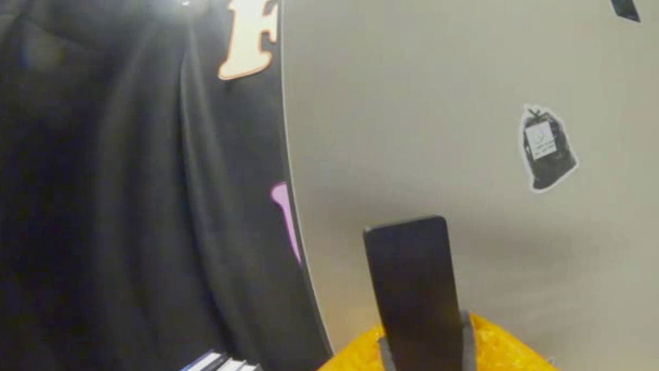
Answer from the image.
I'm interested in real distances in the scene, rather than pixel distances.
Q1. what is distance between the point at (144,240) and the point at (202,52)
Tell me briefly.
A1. ~0.587 m

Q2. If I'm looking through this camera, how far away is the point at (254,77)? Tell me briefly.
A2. Its depth is about 0.814 m.

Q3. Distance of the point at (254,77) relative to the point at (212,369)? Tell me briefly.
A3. About 0.703 m apart.

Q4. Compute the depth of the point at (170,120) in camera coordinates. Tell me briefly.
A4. Roughly 0.935 m from the viewpoint.

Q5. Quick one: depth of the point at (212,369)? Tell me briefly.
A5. Maybe 0.490 m.

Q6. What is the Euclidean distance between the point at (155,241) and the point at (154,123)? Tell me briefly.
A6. It's about 0.350 m.

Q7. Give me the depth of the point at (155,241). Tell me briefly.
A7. Close to 0.844 m.

